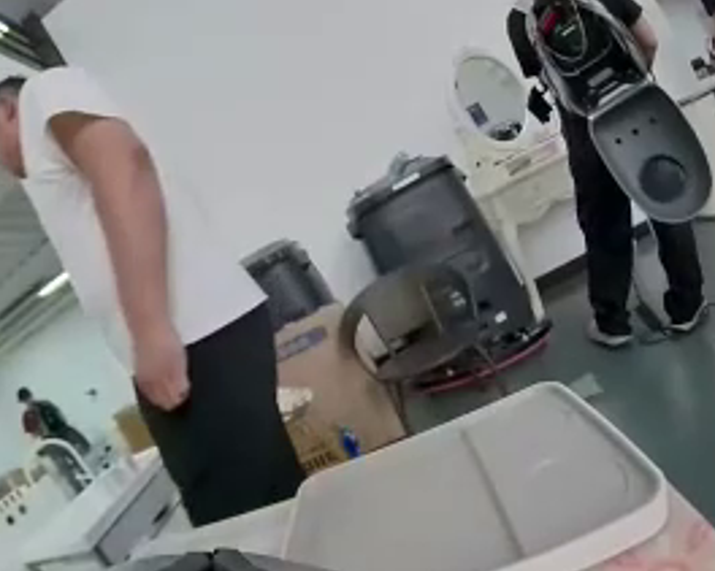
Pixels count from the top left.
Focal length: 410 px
Range to pixel column 507, row 455 (meters)? Answer in JSON. -> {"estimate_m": 0.37}
From the viewpoint of this shot, is pixel column 450, row 198 under 1.3 m away? Answer in JSON. -> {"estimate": false}
How far apart, point to point, are pixel column 242, row 31 and pixel column 502, row 474 (meters)? Answer in JSON. -> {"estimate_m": 2.76}
Which of these two is further from the camera: pixel column 242, row 31, pixel column 437, row 250? Answer in JSON. -> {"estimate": "pixel column 242, row 31"}
